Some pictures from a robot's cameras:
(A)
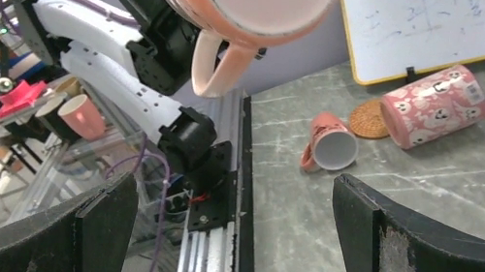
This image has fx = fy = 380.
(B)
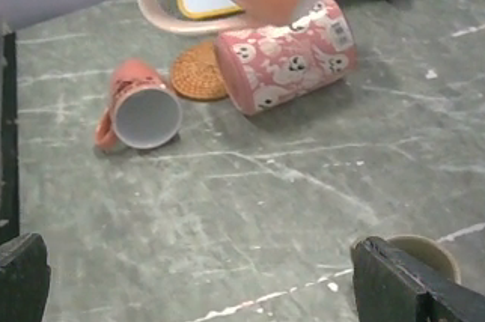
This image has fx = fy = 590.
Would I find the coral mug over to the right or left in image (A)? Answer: right
